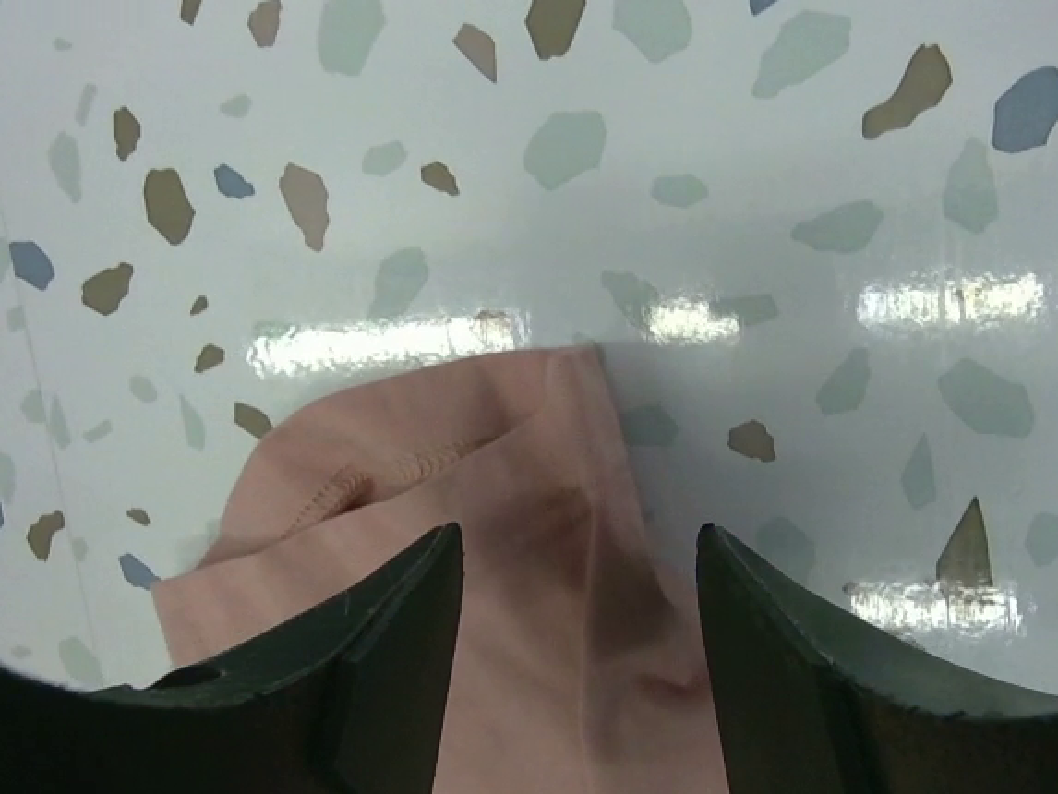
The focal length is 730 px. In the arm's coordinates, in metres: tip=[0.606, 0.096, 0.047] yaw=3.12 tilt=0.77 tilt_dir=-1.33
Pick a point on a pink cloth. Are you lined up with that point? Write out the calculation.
Pink cloth: pixel (582, 767)
Going straight down, the gripper lands at: (597, 522)
Offset right in the image: about -0.006 m
Offset up in the image: about -0.066 m
Image right, in the arm's axes = (cos(yaw), sin(yaw)) = (cos(3.12), sin(3.12)) = (-1.000, 0.022)
Image up, in the arm's axes = (-sin(yaw), cos(yaw)) = (-0.022, -1.000)
Move = offset right * image right + offset up * image up = -0.006 * (-1.000, 0.022) + (-0.066) * (-0.022, -1.000) = (0.007, 0.066) m
New position = tip + move = (0.606, 0.096) + (0.007, 0.066) = (0.613, 0.162) m
Length of the move = sqrt(0.007^2 + 0.066^2) = 0.066 m
Lined up (within 0.02 m)? 0.066 >= 0.02, so no
